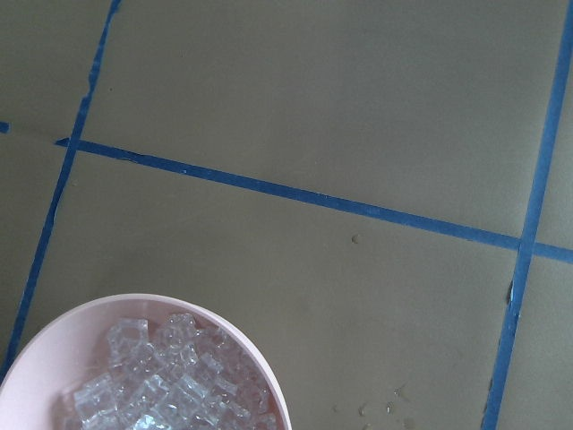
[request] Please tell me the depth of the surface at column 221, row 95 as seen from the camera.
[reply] About 373 mm
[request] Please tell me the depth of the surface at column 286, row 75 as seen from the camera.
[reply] About 367 mm
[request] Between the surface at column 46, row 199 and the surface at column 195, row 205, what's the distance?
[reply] About 145 mm
